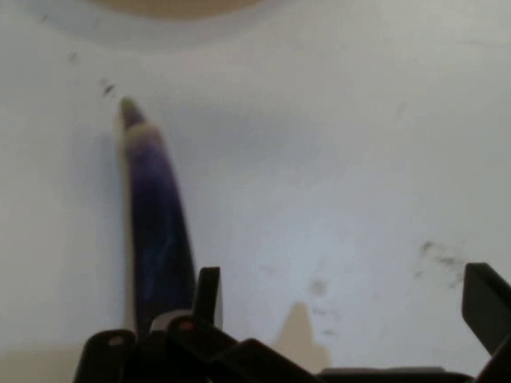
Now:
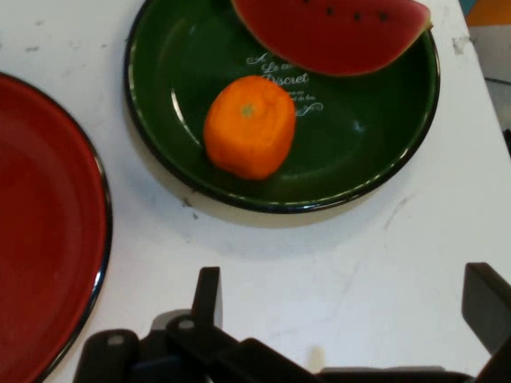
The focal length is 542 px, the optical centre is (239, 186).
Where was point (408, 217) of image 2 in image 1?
out of view
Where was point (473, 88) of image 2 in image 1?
out of view
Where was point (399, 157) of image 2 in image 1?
out of view
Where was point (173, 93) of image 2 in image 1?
out of view
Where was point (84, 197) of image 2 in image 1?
out of view
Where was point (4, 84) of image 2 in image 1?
out of view
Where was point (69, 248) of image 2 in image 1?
out of view
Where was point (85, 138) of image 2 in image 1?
out of view
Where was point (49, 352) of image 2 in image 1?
out of view
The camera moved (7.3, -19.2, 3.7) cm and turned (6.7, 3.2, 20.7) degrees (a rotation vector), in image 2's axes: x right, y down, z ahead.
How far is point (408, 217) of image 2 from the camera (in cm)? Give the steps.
In image 1: out of view, so can't triangulate
Depth by eye ≈ 38.2 cm
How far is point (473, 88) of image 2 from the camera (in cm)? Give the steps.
In image 1: out of view, so can't triangulate
Depth by eye ≈ 42.2 cm
